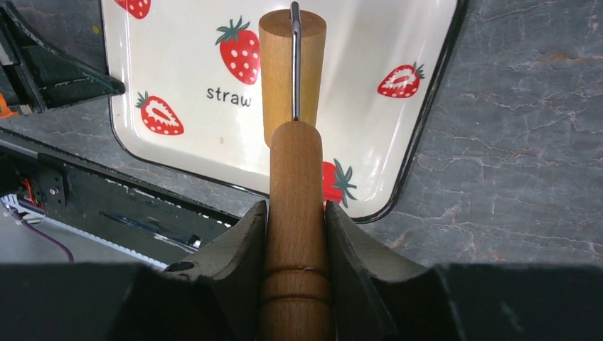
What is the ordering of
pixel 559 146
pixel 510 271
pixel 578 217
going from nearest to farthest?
pixel 510 271 → pixel 559 146 → pixel 578 217

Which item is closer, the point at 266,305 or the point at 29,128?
the point at 266,305

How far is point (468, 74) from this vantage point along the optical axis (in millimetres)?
278

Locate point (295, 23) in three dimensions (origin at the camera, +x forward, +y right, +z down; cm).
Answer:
(16.4, -0.2, -8.0)

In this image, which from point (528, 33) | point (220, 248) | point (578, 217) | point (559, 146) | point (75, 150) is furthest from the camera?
point (75, 150)

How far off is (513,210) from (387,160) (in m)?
0.139

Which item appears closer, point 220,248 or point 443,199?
point 220,248

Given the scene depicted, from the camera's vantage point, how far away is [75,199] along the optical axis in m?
0.471

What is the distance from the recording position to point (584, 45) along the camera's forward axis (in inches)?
9.82

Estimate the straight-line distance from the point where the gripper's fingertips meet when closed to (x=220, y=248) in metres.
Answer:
0.066

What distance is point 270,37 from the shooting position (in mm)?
168

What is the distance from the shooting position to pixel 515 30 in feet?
0.843

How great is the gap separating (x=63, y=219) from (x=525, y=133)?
0.641 meters

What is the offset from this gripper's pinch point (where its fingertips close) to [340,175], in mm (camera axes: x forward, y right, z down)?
(193, 47, -14)

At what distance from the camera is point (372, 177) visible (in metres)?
0.334

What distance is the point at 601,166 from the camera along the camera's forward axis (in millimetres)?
280

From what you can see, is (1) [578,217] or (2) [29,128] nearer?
(1) [578,217]

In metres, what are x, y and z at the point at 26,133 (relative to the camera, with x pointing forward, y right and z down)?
(0.448, -0.403, -0.056)

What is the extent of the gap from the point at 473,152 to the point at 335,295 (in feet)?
0.907

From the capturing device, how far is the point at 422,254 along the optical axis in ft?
1.186

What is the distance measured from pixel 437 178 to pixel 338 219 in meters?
0.246

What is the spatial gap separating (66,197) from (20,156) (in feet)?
0.284

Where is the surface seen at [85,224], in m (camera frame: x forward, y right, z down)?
(0.487, -0.343, 0.085)

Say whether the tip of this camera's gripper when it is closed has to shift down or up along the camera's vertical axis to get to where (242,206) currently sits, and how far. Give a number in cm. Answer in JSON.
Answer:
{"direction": "down", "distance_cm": 2.8}

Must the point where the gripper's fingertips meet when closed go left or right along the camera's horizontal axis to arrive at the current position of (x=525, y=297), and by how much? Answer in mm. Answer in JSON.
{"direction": "right", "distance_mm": 25}

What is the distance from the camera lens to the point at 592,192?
0.290 metres

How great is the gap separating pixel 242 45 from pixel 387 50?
0.476ft
